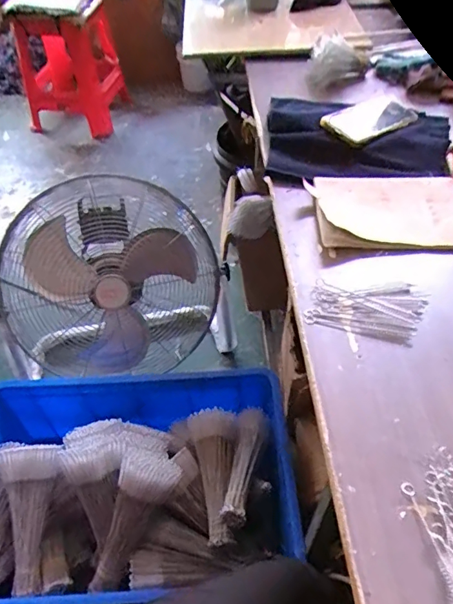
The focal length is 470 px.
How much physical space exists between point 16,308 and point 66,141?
35.83 inches

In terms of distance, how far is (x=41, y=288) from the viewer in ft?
3.56

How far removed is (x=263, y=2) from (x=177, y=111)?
2.371ft

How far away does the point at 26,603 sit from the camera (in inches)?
28.93

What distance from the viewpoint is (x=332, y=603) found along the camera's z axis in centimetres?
51.5

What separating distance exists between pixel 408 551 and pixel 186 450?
0.57 metres

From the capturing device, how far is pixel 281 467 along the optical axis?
89.3 cm

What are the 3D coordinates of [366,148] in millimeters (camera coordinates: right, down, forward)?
(202, -222, 683)

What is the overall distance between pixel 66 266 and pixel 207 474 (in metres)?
0.56

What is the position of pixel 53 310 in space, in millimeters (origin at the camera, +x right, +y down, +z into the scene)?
(-392, 20, 1062)

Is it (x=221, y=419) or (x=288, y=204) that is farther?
(x=221, y=419)

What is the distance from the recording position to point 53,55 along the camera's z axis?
5.158 feet

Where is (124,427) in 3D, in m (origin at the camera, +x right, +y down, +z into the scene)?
(-0.200, 0.245, 0.915)

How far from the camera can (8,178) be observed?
166.9cm

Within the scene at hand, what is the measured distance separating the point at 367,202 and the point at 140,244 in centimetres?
54.0

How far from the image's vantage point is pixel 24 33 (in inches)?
54.35

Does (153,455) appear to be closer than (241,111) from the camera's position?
Yes

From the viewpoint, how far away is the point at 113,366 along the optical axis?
112.4cm

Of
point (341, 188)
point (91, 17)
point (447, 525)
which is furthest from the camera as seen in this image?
point (91, 17)

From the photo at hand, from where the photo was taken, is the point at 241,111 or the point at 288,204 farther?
the point at 241,111

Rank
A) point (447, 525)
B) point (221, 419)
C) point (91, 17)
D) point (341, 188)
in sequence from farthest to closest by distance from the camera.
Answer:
1. point (91, 17)
2. point (221, 419)
3. point (341, 188)
4. point (447, 525)

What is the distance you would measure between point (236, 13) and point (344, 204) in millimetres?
607

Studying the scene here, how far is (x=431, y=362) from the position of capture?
485mm
